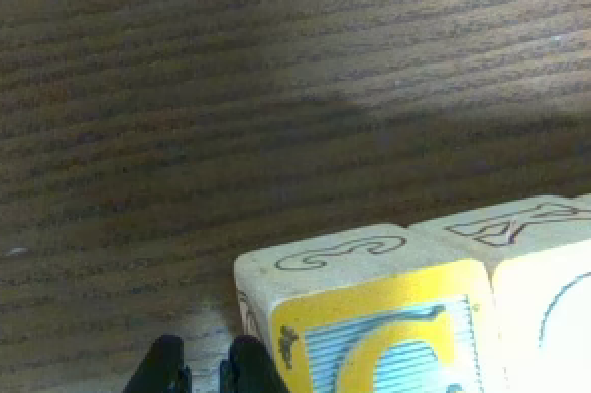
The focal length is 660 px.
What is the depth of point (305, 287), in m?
0.085
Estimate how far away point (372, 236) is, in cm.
10.6
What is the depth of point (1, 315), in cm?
10.8
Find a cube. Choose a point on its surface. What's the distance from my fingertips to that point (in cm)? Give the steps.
Where the fingertips would meet: pixel (193, 373), depth ≈ 9.5 cm
Cube: pixel (364, 299), depth ≈ 8.3 cm
Forward = object depth − fingertip depth = 8.3 − 9.5 = -1.2 cm
Right of the fingertips ≈ 2.2 cm
Down from the fingertips ≈ -1.4 cm
Total distance = √(forward² + right² + down²) = √((-1.2)² + 2.2² + (-1.4)²) = 2.9 cm
